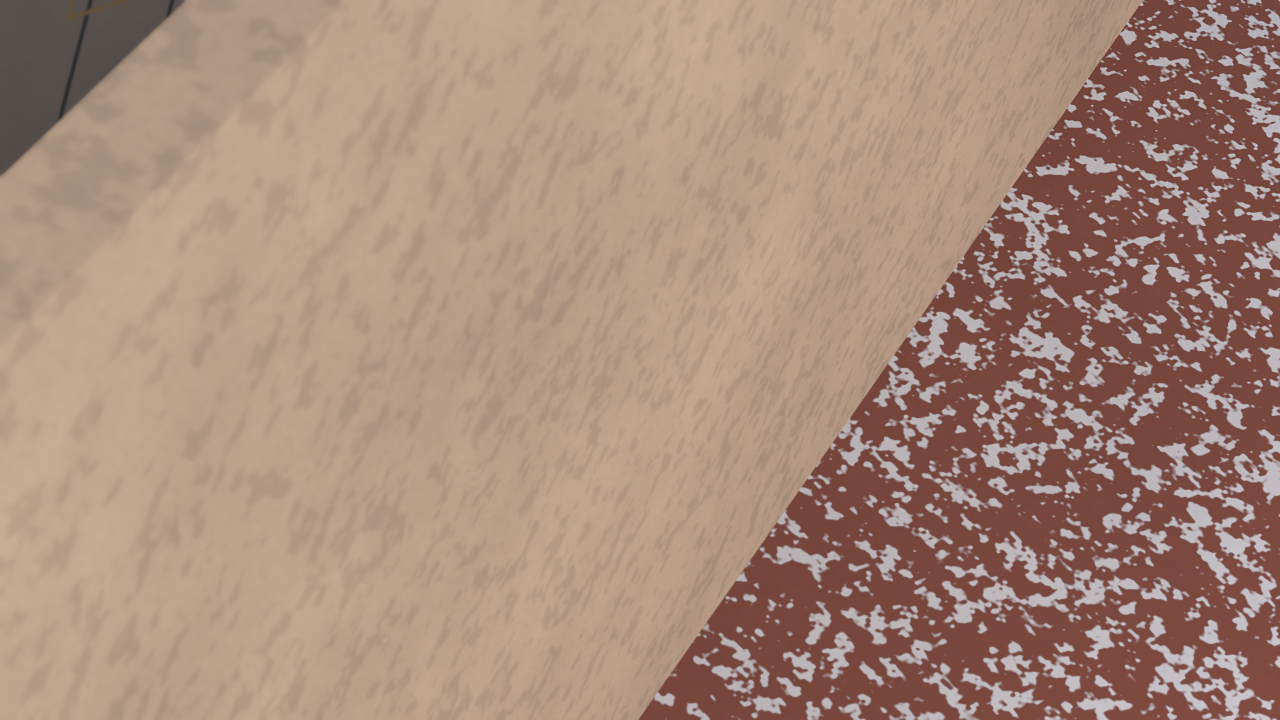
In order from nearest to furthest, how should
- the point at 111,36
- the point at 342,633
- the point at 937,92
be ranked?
1. the point at 342,633
2. the point at 111,36
3. the point at 937,92

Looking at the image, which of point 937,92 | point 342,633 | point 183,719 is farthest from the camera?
point 937,92

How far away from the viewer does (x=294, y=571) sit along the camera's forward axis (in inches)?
13.71

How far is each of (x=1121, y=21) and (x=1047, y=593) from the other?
0.14 m

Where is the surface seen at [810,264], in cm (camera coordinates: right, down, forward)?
(2.3, -1.3, 50.5)

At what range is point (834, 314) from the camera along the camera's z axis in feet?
1.76

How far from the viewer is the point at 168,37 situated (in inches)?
11.27

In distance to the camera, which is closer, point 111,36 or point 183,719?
point 183,719

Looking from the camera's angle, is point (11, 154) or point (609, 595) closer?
point (11, 154)

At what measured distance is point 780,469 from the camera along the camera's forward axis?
1.807ft

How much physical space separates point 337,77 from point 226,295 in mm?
20

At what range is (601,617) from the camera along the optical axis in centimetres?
48.2

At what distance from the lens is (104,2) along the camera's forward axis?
0.42 meters

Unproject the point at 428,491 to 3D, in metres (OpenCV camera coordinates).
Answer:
(-0.021, 0.013, 0.379)

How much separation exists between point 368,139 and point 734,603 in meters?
0.25

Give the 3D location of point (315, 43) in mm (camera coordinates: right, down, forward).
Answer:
(-25, -25, 291)

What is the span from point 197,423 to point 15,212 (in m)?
0.04

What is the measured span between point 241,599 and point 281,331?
0.03 m

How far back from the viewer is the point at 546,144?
14.28 inches

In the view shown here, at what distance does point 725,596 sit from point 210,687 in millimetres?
221

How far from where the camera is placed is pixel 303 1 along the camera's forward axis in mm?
292

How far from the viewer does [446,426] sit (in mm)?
374

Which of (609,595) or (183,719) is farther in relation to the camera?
(609,595)
